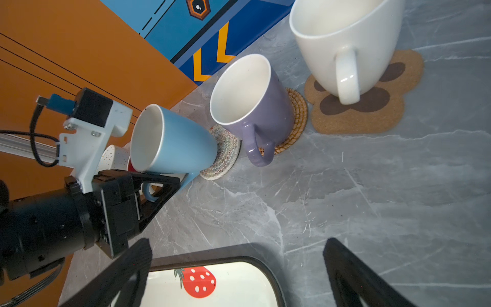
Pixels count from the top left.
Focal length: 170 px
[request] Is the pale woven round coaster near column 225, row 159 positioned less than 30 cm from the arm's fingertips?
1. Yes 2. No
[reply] 1.
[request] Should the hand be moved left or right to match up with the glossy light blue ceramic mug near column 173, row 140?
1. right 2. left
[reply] 2.
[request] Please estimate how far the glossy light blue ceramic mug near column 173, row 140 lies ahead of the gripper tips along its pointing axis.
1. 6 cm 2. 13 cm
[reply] 2.
